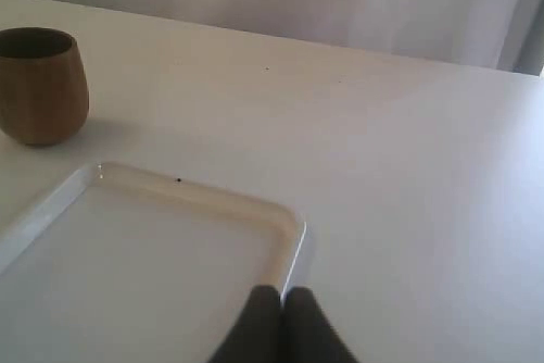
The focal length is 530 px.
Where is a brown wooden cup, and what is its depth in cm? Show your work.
Pixel: (35, 85)
Opposite edges: (27, 28), (44, 145)
Size in pixels = √((44 - 27)² + (145 - 28)²) = 118 px
Physical size ≈ 9.6 cm
Distance = focal length · physical size / size in pixels = 530 · 9.6 / 118 = 43.1 cm
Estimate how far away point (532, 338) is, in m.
0.327
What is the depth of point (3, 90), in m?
0.400
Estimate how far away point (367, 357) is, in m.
0.304
